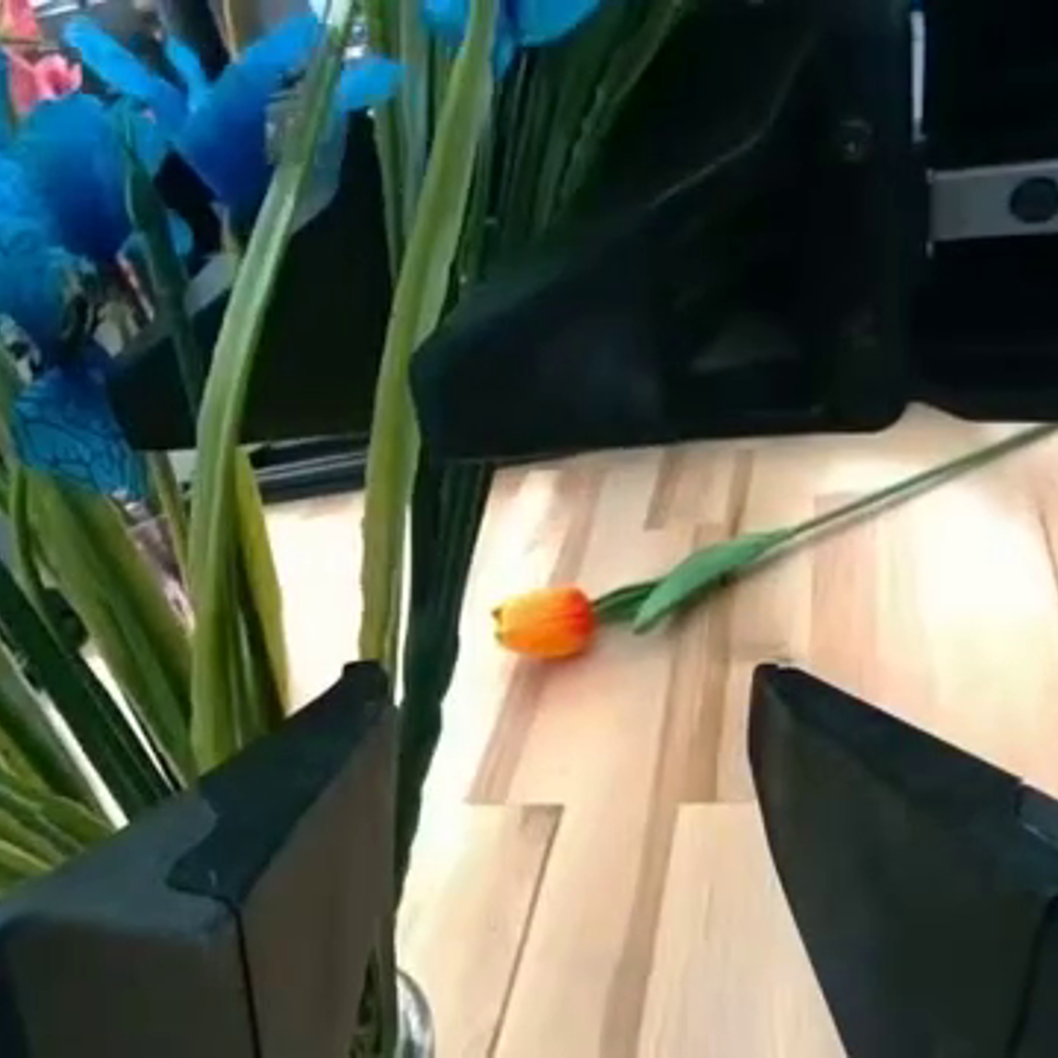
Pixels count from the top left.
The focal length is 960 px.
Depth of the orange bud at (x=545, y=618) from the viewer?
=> 421 millimetres
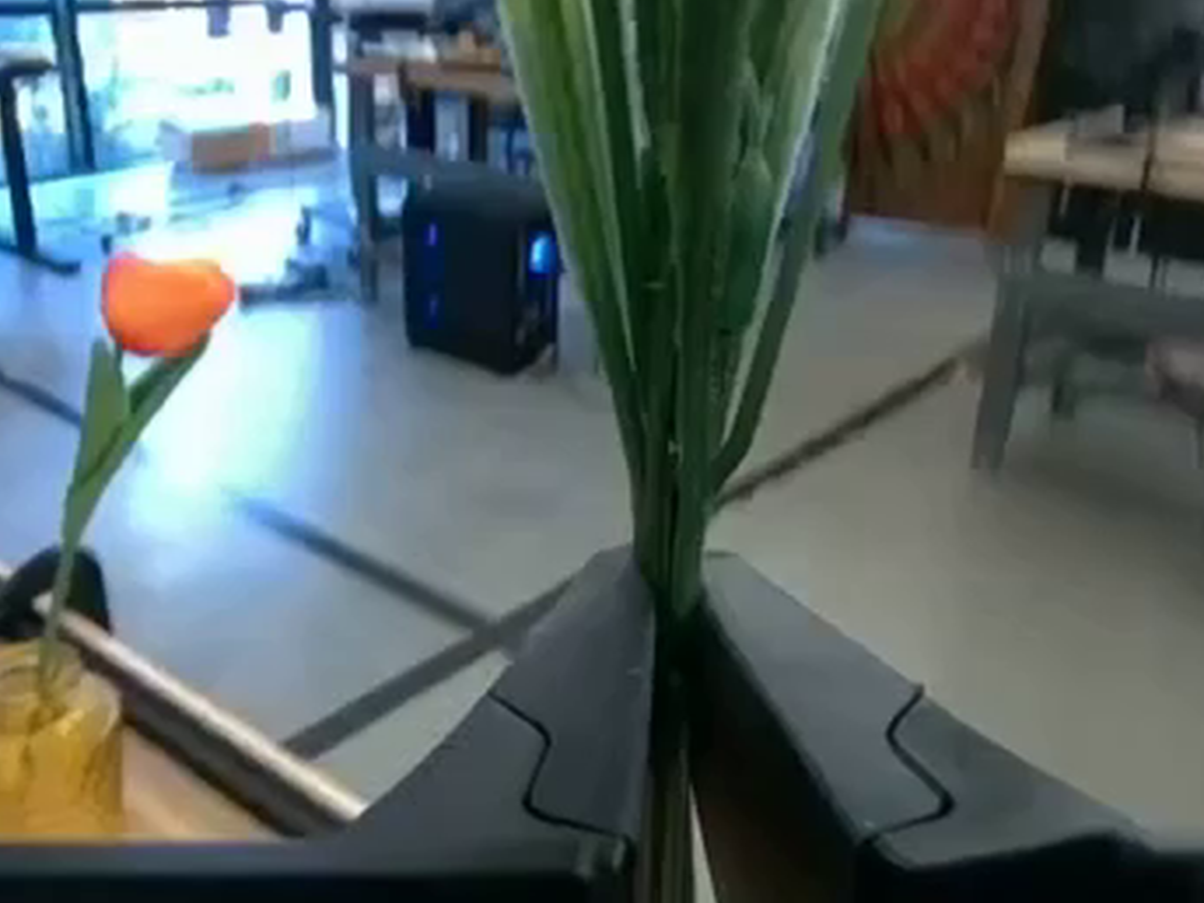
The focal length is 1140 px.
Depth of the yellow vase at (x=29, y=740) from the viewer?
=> 480 millimetres
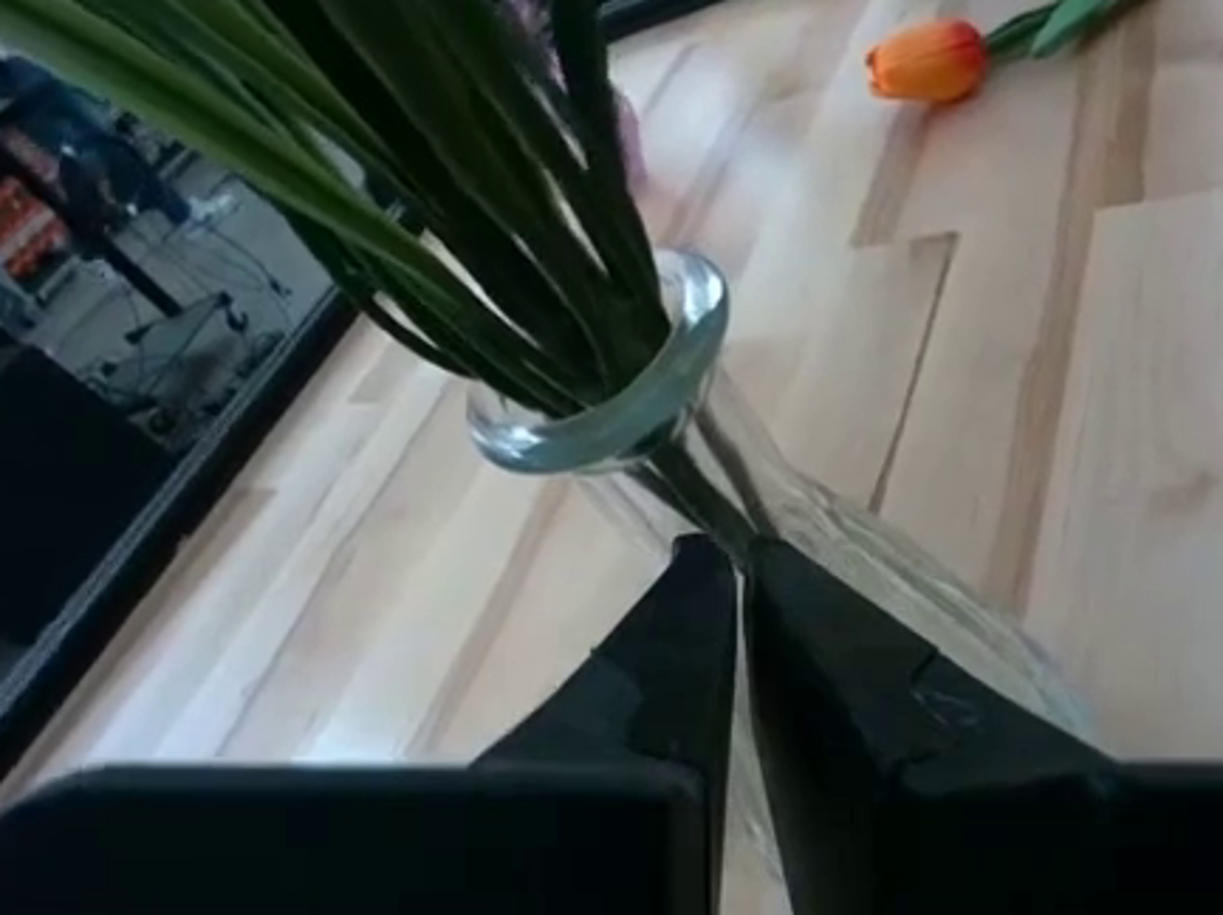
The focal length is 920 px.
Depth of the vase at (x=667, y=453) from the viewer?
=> 103 millimetres
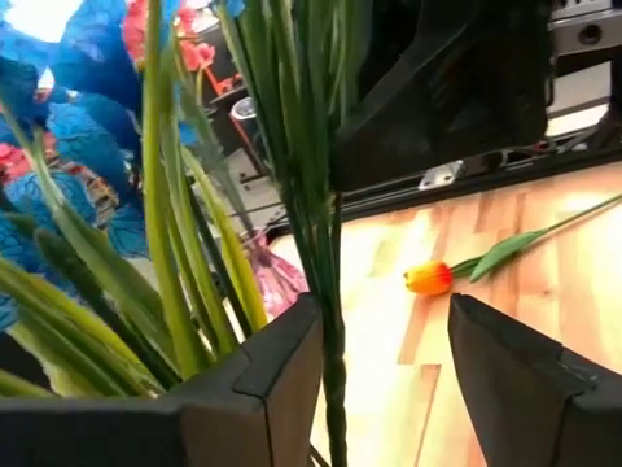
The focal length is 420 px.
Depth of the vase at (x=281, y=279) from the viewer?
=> 469 millimetres
